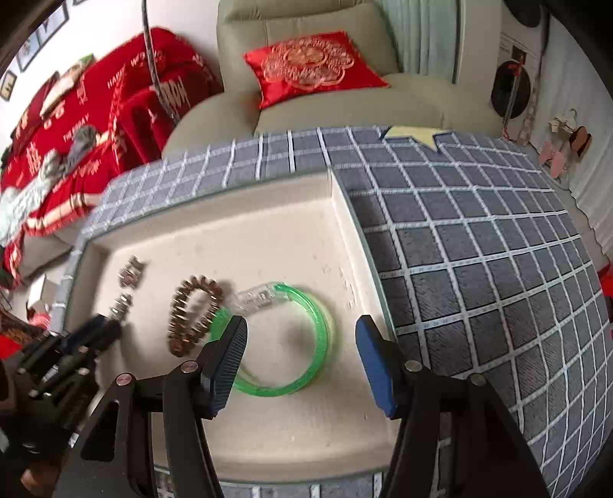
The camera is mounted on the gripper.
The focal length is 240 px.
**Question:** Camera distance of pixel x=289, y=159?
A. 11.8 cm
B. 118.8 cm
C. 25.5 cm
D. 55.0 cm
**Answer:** C

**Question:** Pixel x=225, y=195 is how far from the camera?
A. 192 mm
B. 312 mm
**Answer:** A

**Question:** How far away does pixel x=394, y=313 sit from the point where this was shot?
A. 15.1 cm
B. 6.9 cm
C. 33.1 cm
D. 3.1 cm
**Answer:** A

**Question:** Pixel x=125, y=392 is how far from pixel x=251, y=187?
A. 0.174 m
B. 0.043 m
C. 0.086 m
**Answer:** A

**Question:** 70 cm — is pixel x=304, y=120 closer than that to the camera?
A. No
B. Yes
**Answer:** B

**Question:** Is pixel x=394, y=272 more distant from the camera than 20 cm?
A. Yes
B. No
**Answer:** B

